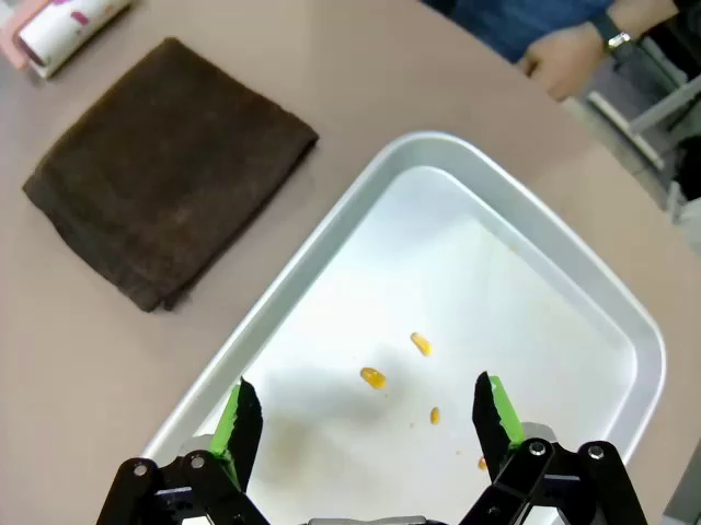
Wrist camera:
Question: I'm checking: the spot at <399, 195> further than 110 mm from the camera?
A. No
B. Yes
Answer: B.

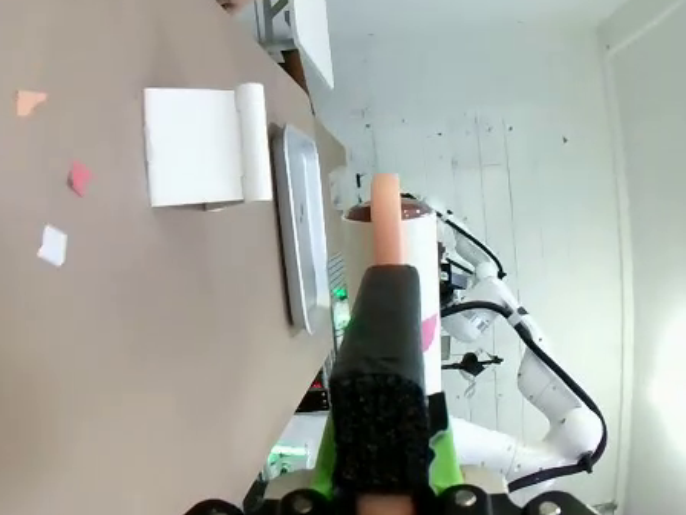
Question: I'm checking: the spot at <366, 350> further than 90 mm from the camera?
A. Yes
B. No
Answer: A.

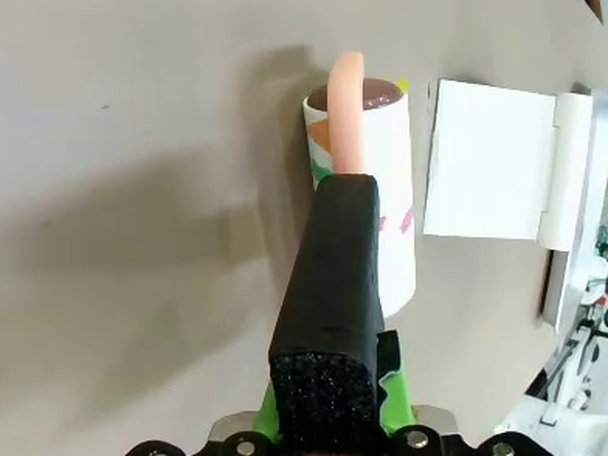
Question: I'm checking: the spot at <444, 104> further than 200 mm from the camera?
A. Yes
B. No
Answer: A.

